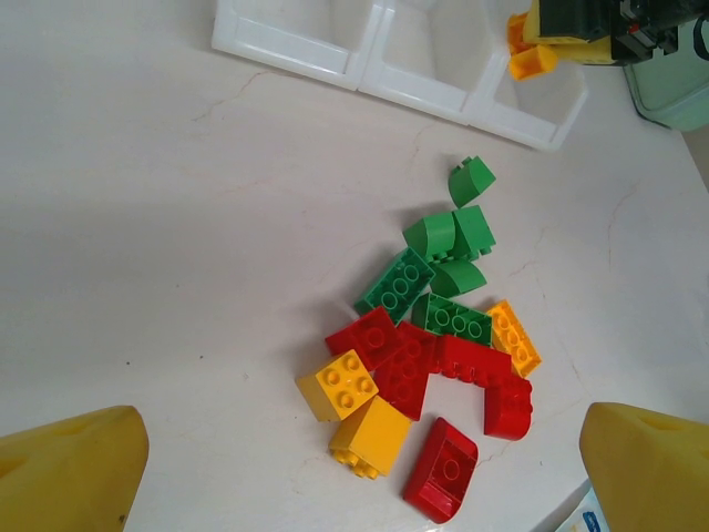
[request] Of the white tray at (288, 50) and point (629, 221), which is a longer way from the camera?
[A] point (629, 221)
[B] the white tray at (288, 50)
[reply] A
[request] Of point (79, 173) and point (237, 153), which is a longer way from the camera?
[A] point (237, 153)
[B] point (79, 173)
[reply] A
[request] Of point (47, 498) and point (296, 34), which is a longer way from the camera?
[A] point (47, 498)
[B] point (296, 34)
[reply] B
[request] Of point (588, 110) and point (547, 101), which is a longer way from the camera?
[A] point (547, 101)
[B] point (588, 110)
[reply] B
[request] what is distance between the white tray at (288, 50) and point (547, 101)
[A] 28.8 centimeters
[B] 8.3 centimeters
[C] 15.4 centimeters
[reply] A
